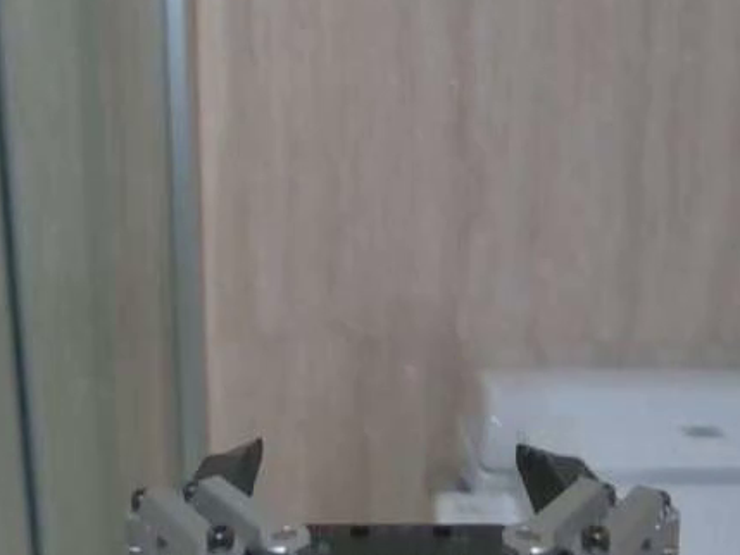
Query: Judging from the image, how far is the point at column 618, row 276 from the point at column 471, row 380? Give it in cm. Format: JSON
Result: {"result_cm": 23.7}
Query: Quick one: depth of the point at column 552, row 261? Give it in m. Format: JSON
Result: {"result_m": 0.796}
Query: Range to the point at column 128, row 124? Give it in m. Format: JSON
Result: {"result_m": 0.703}
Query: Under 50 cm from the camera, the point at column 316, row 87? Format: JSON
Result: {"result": false}
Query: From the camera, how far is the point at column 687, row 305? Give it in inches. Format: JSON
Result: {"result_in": 32.1}
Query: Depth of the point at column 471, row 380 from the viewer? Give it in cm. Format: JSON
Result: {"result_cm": 81.8}
